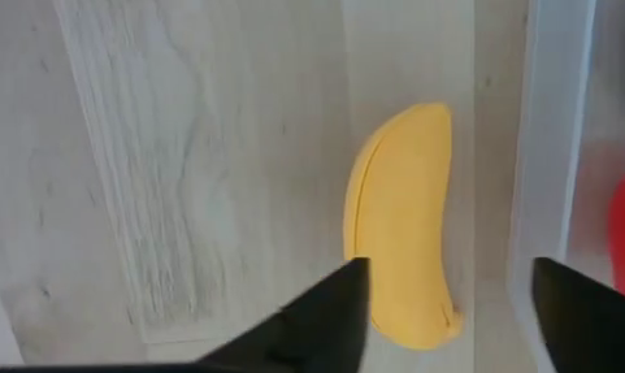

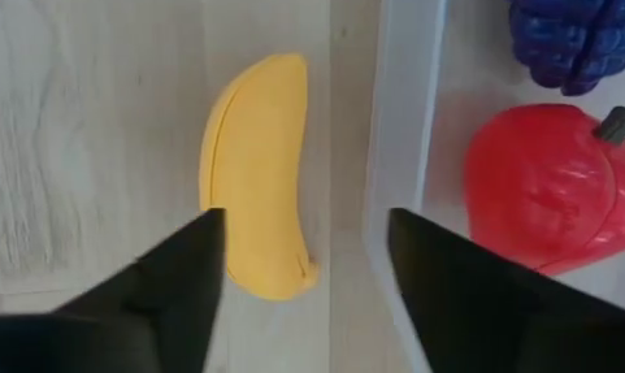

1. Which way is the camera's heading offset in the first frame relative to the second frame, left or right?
left
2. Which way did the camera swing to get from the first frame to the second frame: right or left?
right
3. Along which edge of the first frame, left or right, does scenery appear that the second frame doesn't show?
left
